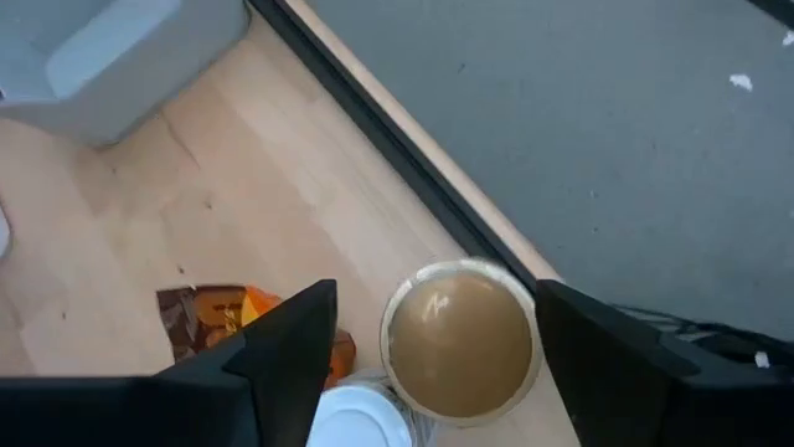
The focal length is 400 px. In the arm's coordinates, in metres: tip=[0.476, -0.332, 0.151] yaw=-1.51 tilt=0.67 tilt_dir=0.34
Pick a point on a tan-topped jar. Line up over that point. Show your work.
Tan-topped jar: at (462, 335)
Spot straight below the gripper: (451, 306)
Gap right in the image ~ 0.003 m
Gap up in the image ~ -0.010 m
Image right, in the arm's axes = (cos(yaw), sin(yaw)) = (cos(-1.51), sin(-1.51)) = (0.061, -0.998)
Image up, in the arm's axes = (-sin(yaw), cos(yaw)) = (0.998, 0.061)
Move = gap right * image right + gap up * image up = 0.003 * (0.061, -0.998) + (-0.010) * (0.998, 0.061) = (-0.010, -0.004) m
Goal = tip + move = (0.476, -0.332) + (-0.010, -0.004) = (0.466, -0.336) m
Distance to move = sqrt((-0.010)**2 + (-0.004)**2) = 0.011 m
Lined up before moving (within 0.02 m)? 0.011 < 0.02, so yes
